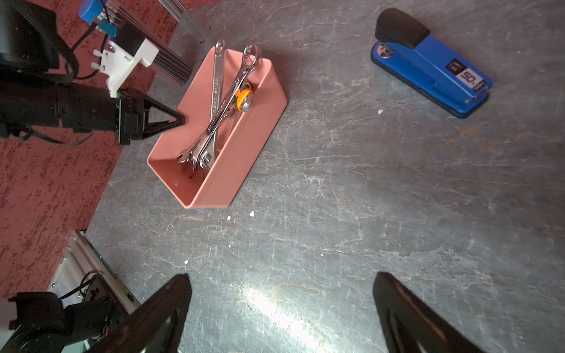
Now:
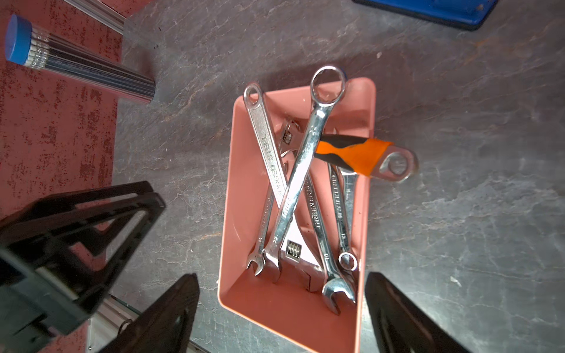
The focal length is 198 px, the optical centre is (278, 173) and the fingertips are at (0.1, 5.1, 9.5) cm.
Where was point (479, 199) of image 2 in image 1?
[428, 263]
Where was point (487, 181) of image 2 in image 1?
[438, 250]
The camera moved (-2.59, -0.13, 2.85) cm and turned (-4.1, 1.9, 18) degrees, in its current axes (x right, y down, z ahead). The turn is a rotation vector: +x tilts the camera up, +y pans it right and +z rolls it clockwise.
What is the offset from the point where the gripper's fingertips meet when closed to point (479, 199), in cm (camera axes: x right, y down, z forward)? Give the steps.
In image 1: (428, 263)
Lens distortion: small
Without the rotation = (428, 263) rotated by (4.1, -1.9, -18) degrees = (432, 198)
Parallax in x = 432 - 479 = -47 px
Pixels from centre = 432 - 278 = 154 px
Depth = (focal length · move right - pixels from centre · move ahead) / parallax = (198 · (-2.59) - 154 · 2.85) / (-47) = (-512.82 - 438.9) / (-47) = -951.72 / (-47) = 20.2 cm
Right of the camera = (x - centre x) · depth / focal length = (479 - 278) · 20.2 / 198 = 20.5 cm
Down from the camera = (y - centre y) · depth / focal length = (199 - 173) · 20.2 / 198 = 2.7 cm
From the fingertips = (right, down, depth) - fingertips = (20.5, 2.7, 20.2) - (0.1, 5.1, 9.5) = (20.4, -2.4, 10.7) cm
Between the fingers? no
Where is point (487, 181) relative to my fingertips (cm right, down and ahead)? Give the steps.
In image 1: (438, 250)
Lens distortion: small
Without the rotation = (438, 250) rotated by (4.1, -1.9, -18) degrees = (438, 183)
Parallax in x = 438 - 487 = -49 px
Pixels from centre = 438 - 278 = 160 px
Depth = (focal length · move right - pixels from centre · move ahead) / parallax = (198 · (-2.59) - 160 · 2.85) / (-49) = (-512.82 - 456) / (-49) = -968.82 / (-49) = 19.8 cm
Right of the camera = (x - centre x) · depth / focal length = (487 - 278) · 19.8 / 198 = 20.9 cm
Down from the camera = (y - centre y) · depth / focal length = (181 - 173) · 19.8 / 198 = 0.8 cm
From the fingertips = (right, down, depth) - fingertips = (20.9, 0.8, 19.8) - (0.1, 5.1, 9.5) = (20.8, -4.3, 10.3) cm
Between the fingers? no
